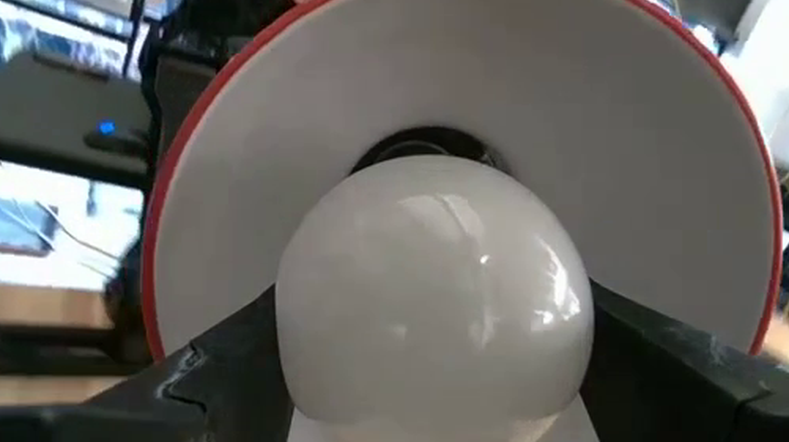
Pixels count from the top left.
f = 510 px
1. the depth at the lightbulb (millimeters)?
78 millimetres.
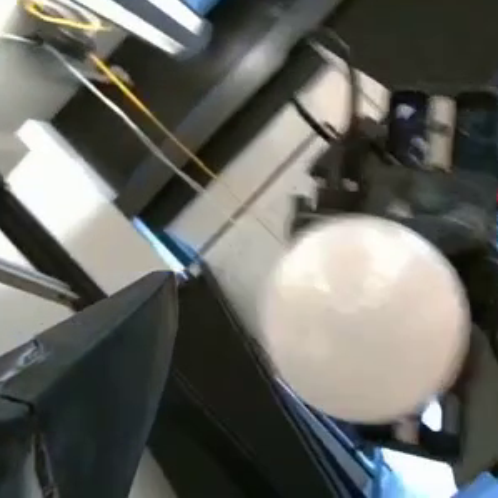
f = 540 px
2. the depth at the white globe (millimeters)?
138 millimetres.
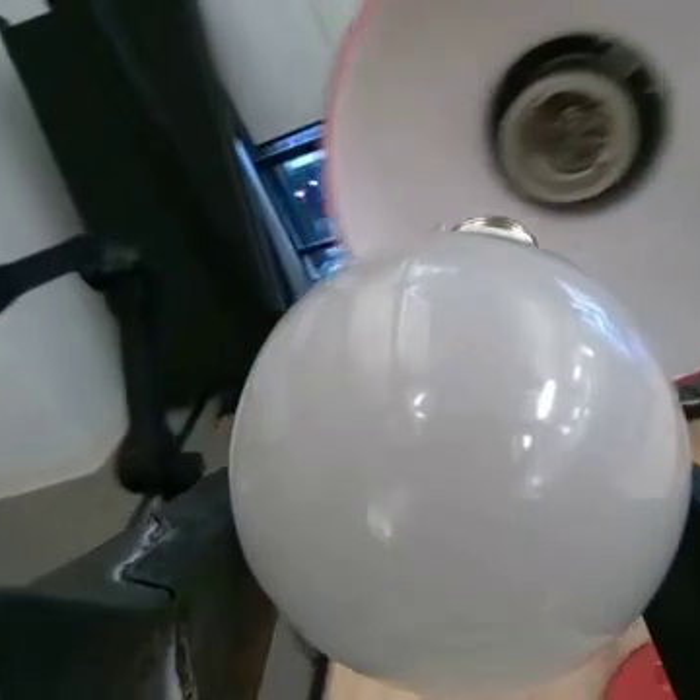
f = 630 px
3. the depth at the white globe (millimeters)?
69 millimetres.
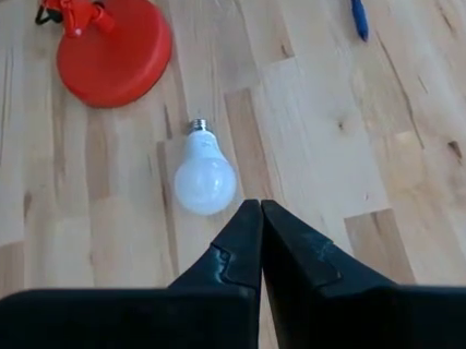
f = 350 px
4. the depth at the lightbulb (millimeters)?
317 millimetres.
